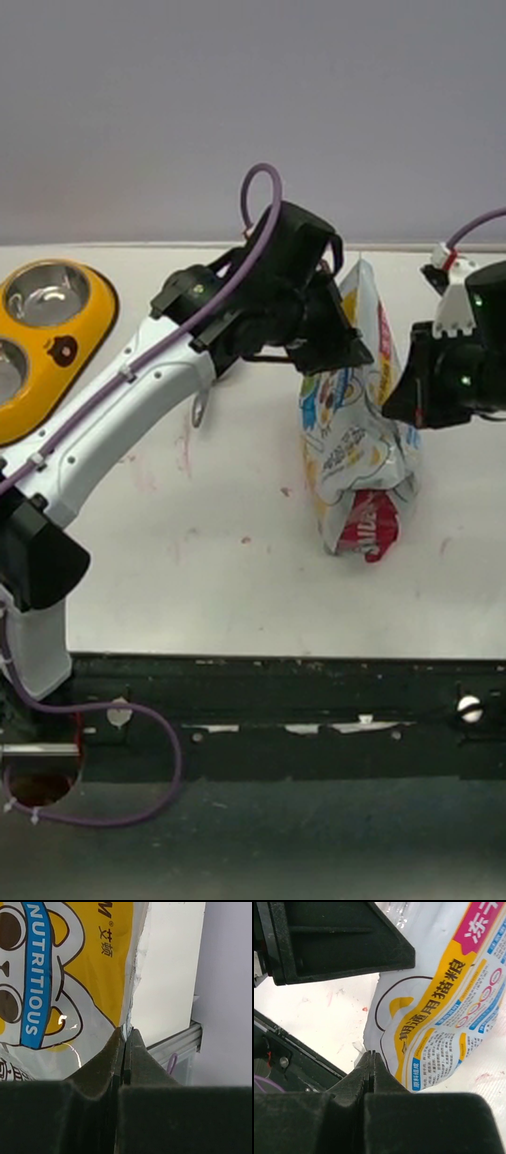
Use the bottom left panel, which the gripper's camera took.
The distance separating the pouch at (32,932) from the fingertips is 8 centimetres.
